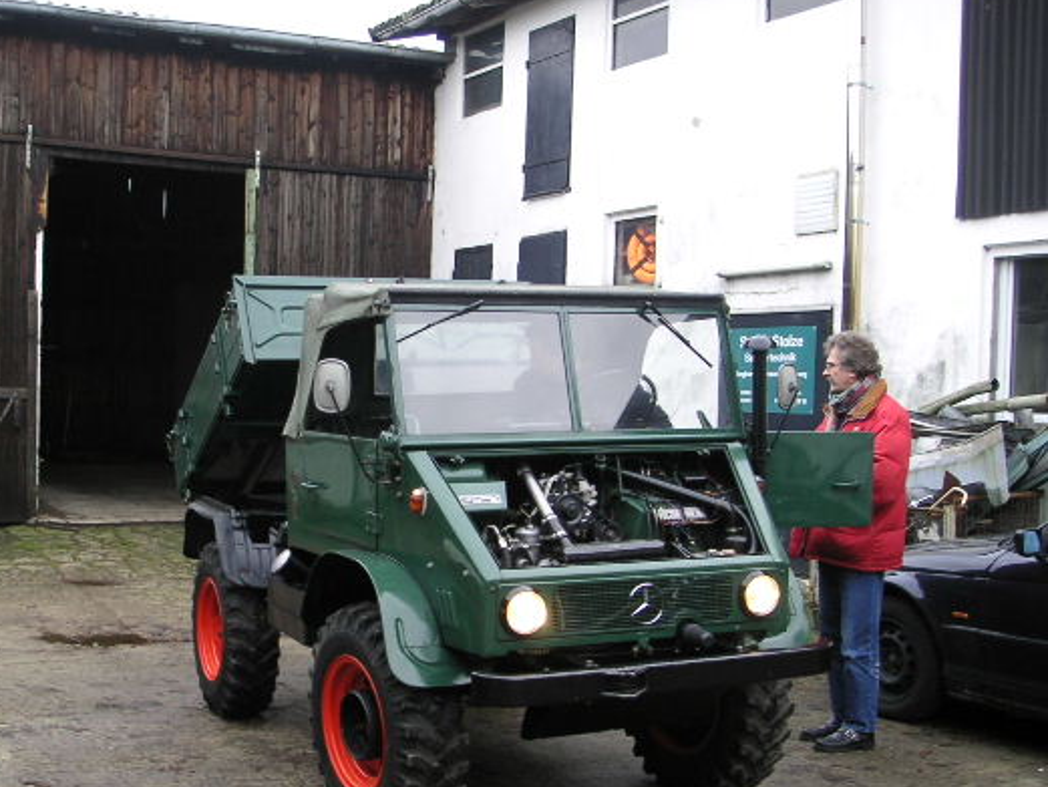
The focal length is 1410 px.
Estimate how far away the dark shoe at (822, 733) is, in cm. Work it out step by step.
Edges: (798, 739), (841, 725)
Actual size across the line of sight ≈ 19.7 cm
Size in the image = √((841 − 798)² + (739 − 725)²) = 45 px
Distance from the camera = focal length × actual size ÷ size in the image = 1410 × 19.7 ÷ 45 = 617.3 cm
